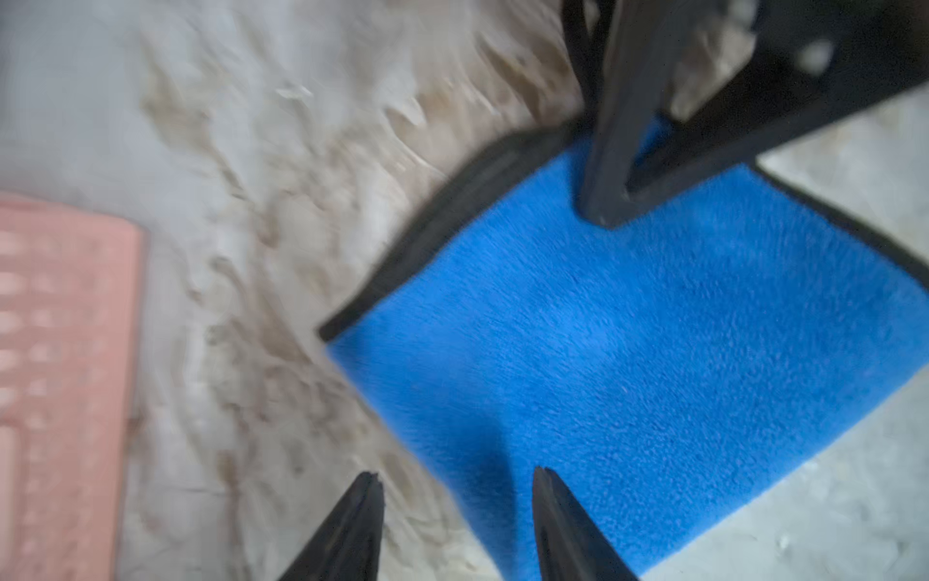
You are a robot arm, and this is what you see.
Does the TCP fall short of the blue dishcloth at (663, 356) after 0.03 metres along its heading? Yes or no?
yes
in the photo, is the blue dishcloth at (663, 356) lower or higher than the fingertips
higher
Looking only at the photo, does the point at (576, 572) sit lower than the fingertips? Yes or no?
yes
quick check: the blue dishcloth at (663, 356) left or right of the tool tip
right
